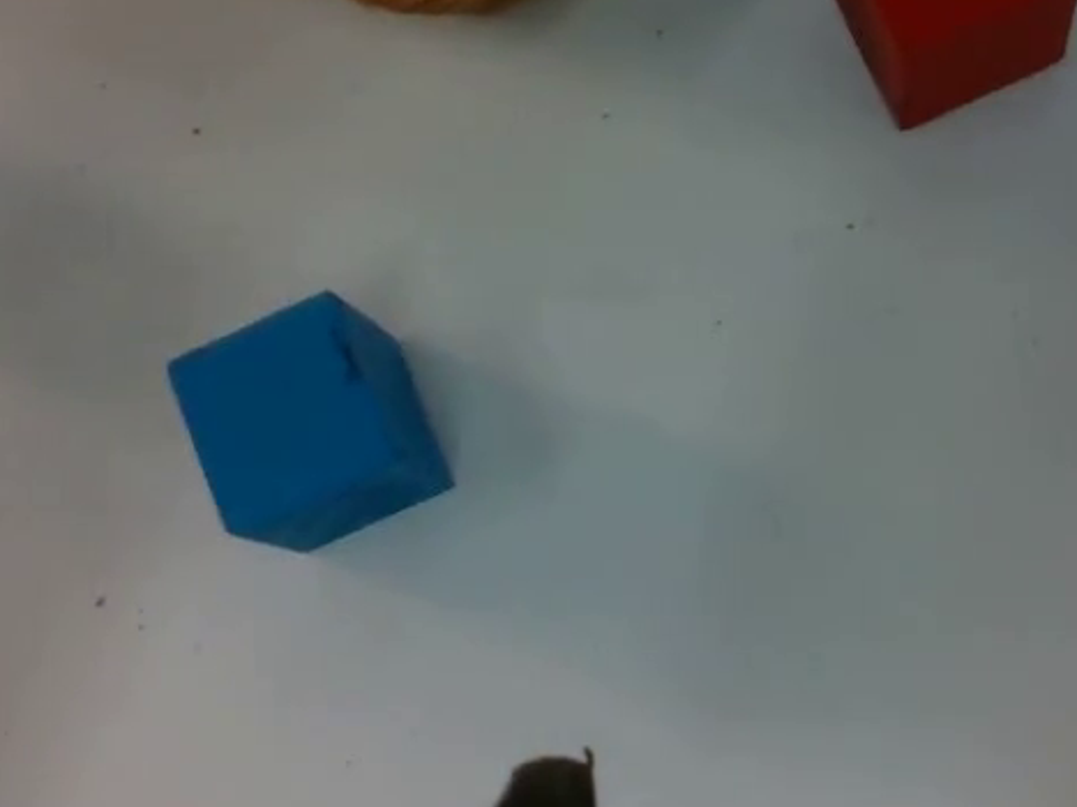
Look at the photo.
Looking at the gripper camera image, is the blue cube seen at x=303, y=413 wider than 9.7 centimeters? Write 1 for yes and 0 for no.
0
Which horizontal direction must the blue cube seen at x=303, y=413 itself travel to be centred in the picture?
right
